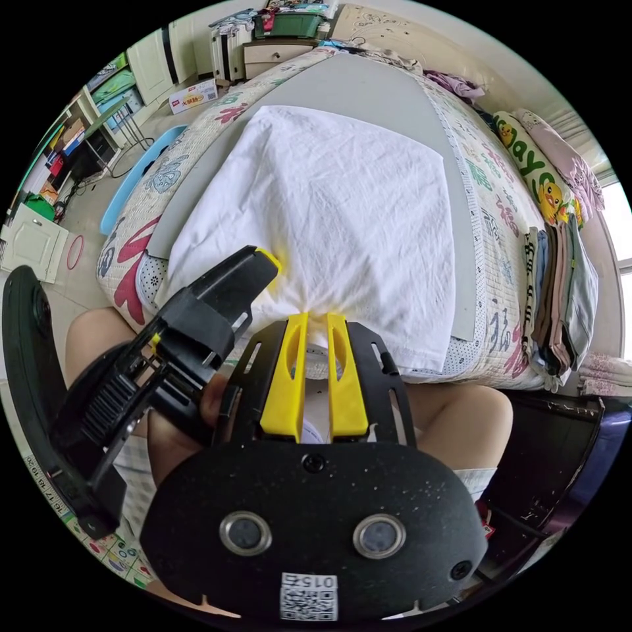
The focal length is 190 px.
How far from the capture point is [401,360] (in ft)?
0.679

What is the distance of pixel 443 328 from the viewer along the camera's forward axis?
0.751 ft

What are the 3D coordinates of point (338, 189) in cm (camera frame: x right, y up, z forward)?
(2.6, 17.4, 20.5)

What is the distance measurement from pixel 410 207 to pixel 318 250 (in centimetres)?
17.1

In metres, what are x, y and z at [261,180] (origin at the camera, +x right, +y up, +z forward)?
(-0.074, 0.183, 0.190)

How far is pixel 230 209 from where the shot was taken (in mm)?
186

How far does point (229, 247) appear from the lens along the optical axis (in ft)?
0.602

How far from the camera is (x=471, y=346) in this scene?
27.6 cm

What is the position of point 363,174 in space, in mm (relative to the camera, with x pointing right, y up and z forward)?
(65, 215, 216)

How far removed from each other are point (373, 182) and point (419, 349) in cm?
24.4

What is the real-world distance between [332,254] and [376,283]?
0.204ft

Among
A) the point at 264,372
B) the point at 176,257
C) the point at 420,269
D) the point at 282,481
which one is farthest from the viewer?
the point at 420,269

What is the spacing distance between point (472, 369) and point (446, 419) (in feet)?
0.431

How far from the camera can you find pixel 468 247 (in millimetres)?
278

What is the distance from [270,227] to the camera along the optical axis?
0.192m

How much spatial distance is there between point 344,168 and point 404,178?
0.105 meters

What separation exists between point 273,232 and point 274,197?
4.9 centimetres

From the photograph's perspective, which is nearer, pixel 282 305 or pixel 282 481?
pixel 282 481

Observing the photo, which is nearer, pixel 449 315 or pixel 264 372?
pixel 264 372

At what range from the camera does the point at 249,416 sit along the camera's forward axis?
0.062m

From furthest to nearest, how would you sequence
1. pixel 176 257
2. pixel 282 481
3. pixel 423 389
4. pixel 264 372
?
1. pixel 423 389
2. pixel 176 257
3. pixel 264 372
4. pixel 282 481

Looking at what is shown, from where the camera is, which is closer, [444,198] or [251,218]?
[251,218]

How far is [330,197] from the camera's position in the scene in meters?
0.201
